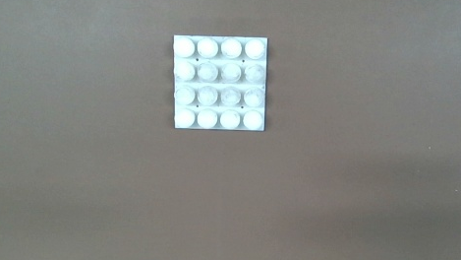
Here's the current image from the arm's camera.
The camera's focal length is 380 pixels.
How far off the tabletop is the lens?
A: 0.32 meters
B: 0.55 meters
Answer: B
